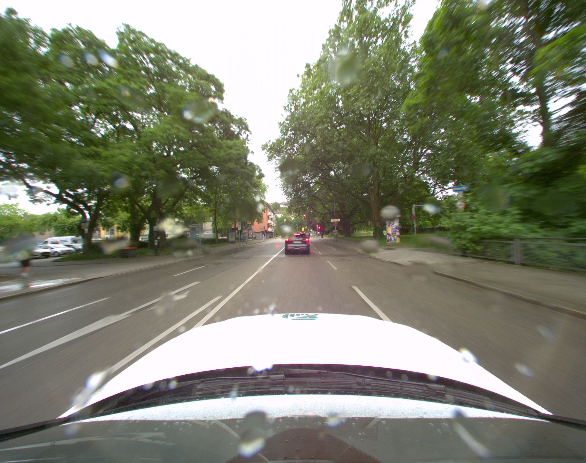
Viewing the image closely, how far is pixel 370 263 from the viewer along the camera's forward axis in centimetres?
1100

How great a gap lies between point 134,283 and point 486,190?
1455cm

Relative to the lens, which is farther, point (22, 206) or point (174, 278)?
point (22, 206)

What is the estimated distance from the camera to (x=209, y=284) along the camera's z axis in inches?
266

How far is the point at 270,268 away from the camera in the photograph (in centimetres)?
959

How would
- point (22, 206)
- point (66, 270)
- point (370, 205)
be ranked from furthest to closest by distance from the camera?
point (22, 206) → point (370, 205) → point (66, 270)

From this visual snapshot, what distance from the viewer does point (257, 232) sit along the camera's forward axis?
71.6 m

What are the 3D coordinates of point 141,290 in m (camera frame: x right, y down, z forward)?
(-4.67, 1.78, 6.59)

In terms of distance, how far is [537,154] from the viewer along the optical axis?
799 cm

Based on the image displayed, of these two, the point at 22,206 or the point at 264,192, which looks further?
the point at 22,206

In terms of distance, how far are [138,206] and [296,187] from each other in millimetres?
24769

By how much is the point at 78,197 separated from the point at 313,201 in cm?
3843

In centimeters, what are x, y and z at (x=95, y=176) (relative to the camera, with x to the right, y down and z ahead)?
(-928, -246, 1012)

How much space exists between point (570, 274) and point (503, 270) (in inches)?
53.3

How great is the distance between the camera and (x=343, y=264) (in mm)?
10591

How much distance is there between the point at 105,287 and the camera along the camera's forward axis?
7.18 m

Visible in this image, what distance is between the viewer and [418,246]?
18.2 metres

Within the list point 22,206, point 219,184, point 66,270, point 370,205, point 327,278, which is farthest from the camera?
point 22,206

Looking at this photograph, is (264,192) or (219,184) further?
(264,192)

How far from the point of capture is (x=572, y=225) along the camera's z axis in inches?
295

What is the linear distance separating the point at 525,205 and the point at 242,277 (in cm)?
1188

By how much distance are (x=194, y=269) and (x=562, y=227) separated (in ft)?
49.4

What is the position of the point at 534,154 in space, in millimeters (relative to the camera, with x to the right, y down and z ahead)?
(8755, -2731, 8077)
